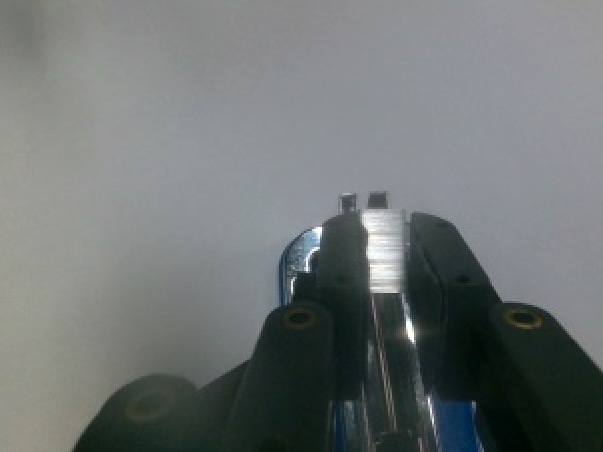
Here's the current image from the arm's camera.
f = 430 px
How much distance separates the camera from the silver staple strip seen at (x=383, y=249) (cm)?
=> Approx. 9.4 cm
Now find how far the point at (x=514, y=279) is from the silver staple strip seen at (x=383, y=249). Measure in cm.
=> Approx. 8.6 cm
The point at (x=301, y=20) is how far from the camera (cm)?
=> Approx. 23.6 cm
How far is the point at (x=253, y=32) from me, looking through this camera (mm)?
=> Approx. 233 mm
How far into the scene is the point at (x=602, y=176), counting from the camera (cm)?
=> Approx. 17.3 cm
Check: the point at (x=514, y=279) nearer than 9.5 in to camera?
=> Yes
